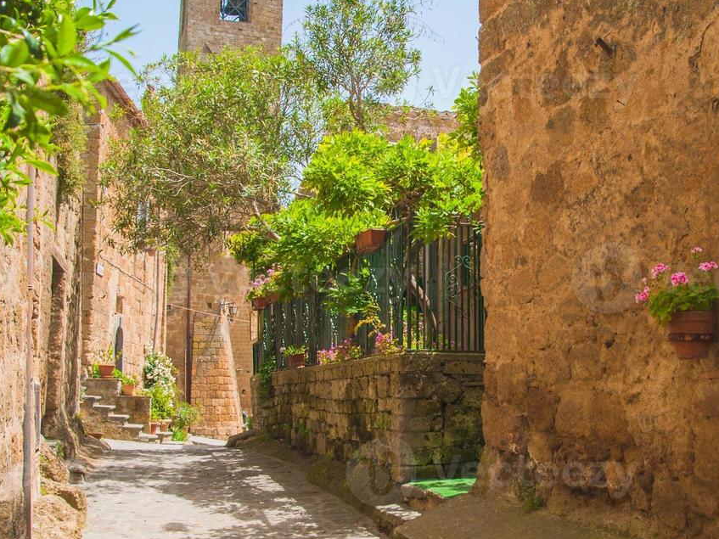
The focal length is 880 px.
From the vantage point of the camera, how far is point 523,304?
4.93 metres

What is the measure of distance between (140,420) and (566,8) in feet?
42.7

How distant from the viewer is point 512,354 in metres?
5.00

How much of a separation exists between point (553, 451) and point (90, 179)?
484 inches

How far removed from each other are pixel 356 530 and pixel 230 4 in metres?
28.7

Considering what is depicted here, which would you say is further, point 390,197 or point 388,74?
point 388,74

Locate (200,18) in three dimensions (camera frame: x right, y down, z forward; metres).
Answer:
(-5.43, -8.67, 31.46)

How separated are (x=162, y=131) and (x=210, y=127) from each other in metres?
0.74

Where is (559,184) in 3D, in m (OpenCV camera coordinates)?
(1.06, -0.45, 4.63)

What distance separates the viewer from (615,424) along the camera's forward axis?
4.05 meters

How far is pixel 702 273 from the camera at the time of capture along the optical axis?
11.5 ft

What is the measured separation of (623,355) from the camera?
401 cm

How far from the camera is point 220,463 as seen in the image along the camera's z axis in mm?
11471

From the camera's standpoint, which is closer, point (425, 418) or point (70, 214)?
point (425, 418)

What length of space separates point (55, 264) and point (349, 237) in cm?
376

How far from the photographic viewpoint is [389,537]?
21.5 feet

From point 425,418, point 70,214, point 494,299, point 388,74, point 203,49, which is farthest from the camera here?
point 203,49

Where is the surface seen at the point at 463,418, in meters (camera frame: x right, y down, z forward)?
(0.90, 1.28, 7.53)

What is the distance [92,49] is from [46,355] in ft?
30.7

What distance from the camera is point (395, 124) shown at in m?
17.4

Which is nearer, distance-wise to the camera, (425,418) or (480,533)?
(480,533)

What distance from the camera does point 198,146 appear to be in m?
14.2

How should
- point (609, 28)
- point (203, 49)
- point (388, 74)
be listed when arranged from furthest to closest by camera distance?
point (203, 49), point (388, 74), point (609, 28)
